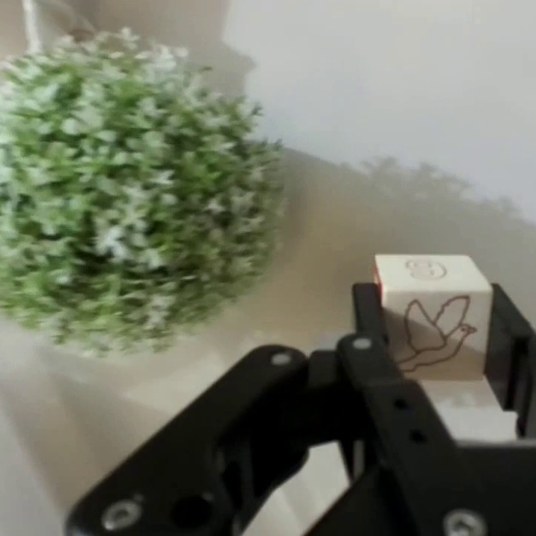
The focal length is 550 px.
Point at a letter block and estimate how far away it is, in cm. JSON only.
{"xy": [435, 327], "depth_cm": 15.2}
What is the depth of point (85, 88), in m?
0.181
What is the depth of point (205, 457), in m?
0.091
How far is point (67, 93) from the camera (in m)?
0.182
